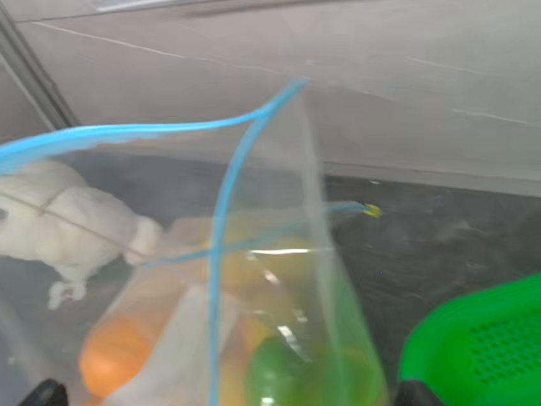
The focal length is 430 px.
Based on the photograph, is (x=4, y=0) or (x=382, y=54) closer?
(x=382, y=54)

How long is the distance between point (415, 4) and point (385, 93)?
106mm

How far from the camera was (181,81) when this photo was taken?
597 mm

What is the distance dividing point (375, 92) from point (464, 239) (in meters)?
0.172

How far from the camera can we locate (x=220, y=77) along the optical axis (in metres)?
0.561

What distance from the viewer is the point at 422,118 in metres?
0.492

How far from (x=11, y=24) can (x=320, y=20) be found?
50.7 centimetres

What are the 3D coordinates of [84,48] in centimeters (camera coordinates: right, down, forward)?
(-28.8, -22.2, 62.2)

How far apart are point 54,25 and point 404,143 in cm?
52.9

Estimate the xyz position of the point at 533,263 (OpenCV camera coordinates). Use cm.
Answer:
(24.5, 5.0, 43.4)

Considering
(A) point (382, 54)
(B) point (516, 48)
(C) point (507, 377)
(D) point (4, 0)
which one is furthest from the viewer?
(D) point (4, 0)

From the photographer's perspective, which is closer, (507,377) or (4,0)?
(507,377)

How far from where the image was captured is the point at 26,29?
2.093ft

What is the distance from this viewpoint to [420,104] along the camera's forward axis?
1.576ft

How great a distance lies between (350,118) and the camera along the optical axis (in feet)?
1.744

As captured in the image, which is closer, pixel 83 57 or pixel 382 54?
pixel 382 54

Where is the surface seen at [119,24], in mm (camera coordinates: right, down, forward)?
(-210, -229, 557)

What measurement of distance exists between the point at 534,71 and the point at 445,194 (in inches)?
5.87

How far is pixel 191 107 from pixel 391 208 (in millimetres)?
317

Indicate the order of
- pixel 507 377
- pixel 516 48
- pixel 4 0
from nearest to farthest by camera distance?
pixel 507 377 < pixel 516 48 < pixel 4 0

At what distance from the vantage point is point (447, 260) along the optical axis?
18.02 inches

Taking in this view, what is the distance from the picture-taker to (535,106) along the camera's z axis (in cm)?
43.4

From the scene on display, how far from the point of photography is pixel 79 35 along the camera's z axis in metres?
0.604
